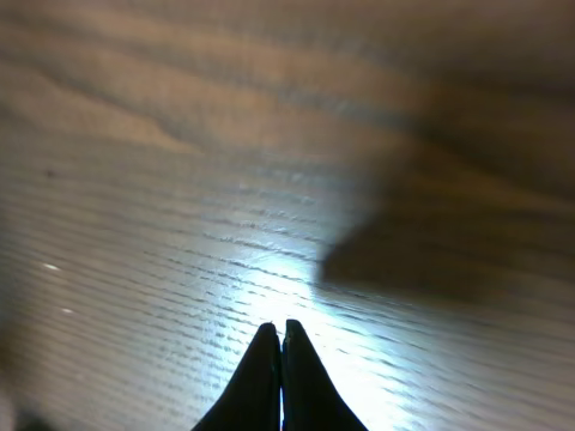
The surface at x=433, y=366 is at a depth of 10.7 centimeters.
The range from the camera to the surface at x=121, y=351 is 14.2 centimeters.
The distance between the lens and the surface at x=94, y=153 is 13.2 centimeters.
The vector from the surface at x=242, y=82 to the surface at x=94, y=153 has a length of 6.0 centimeters.
From the viewpoint of this photo, the surface at x=289, y=266 is 11.6 centimeters away.
From where the picture was taken, the surface at x=242, y=82 is about 11.1 centimeters away.
